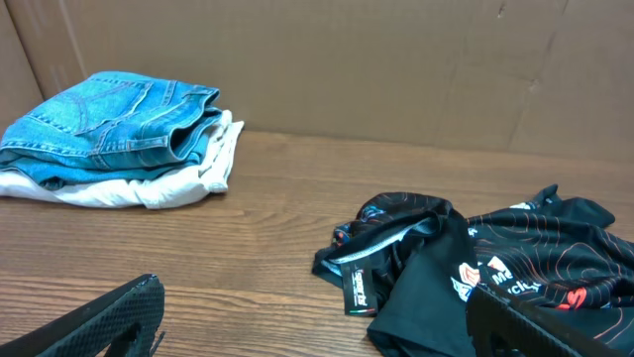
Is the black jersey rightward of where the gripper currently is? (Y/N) Y
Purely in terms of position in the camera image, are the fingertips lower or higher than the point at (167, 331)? In the camera image, the fingertips appear higher than the point at (167, 331).
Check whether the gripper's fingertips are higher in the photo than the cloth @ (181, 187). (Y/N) N.
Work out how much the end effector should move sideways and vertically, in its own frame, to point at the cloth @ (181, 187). Go 6.3 inches to the left and 4.0 inches down.
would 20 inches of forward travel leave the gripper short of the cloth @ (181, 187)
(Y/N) N
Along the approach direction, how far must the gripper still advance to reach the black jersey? About 8.2 inches, forward only.
